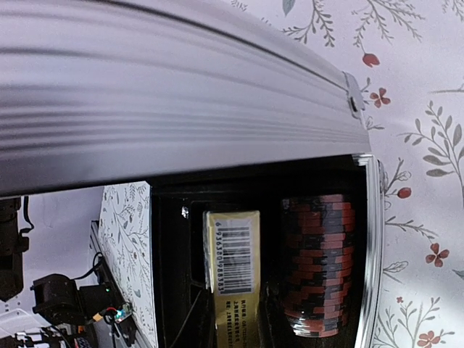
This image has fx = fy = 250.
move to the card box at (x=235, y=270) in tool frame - 1 mm left, 28 mm up and 8 mm back
